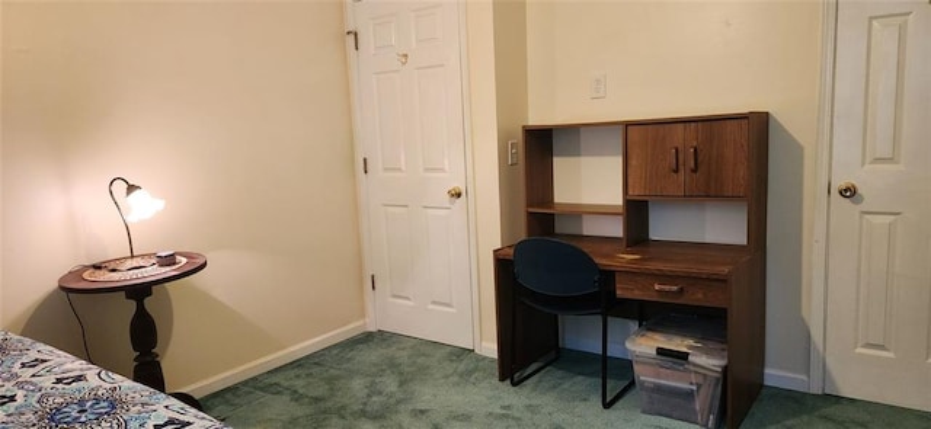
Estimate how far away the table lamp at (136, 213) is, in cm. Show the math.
Edges: (125, 177), (125, 267)
Real span ≈ 35.1 cm
Span in pixels = 267 − 177 = 90 px
Focal length ≈ 640 px
Distance = focal length × real span ÷ span in pixels = 640 × 35.1 ÷ 90 = 249.6 cm
